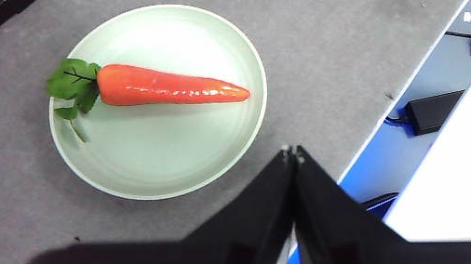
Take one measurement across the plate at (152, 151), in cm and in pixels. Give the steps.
Real span ≈ 19.7 cm
Opposite edges: (121, 196), (198, 8)
Span in pixels = √((198 - 121)² + (196 - 8)²) = 203 px
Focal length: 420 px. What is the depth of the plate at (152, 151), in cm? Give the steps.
Depth = focal length × real span / span in pixels = 420 × 19.7 / 203 = 40.8 cm
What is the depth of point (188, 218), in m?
0.38
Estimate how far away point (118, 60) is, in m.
0.43
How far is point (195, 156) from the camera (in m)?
0.40
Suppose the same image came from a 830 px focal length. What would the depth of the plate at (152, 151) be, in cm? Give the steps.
Depth = focal length × real span / span in pixels = 830 × 19.7 / 203 = 80.5 cm
